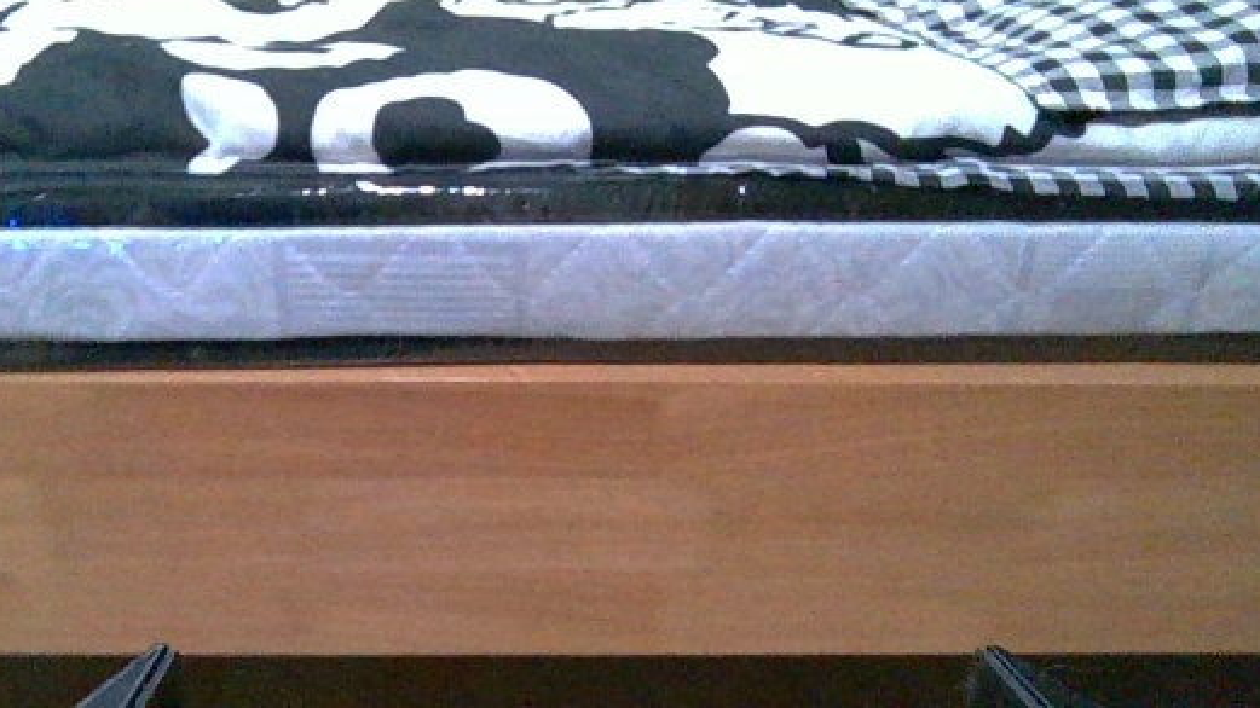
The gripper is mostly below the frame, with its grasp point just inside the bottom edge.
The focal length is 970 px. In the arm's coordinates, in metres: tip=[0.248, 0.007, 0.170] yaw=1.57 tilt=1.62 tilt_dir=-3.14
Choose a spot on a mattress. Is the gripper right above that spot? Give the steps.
Mattress: at (528, 131)
Spot straight below the gripper: below the image
Error right in the image ≈ 0.006 m
Error up in the image ≈ 0.386 m
Image right, in the arm's axes = (cos(yaw), sin(yaw)) = (cos(1.57), sin(1.57)) = (0.001, 1.000)
Image up, in the arm's axes = (-sin(yaw), cos(yaw)) = (-1.000, 0.001)
Move = error right × image right + error up × image up = 0.006 × (0.001, 1.000) + 0.386 × (-1.000, 0.001) = (-0.386, 0.006) m
Goal = tip + move = (0.248, 0.007) + (-0.386, 0.006) = (-0.138, 0.013) m
Distance to move = √((-0.386)² + 0.006²) = 0.386 m
Lined up (within 0.02 m)? 0.386 ≥ 0.02, so no
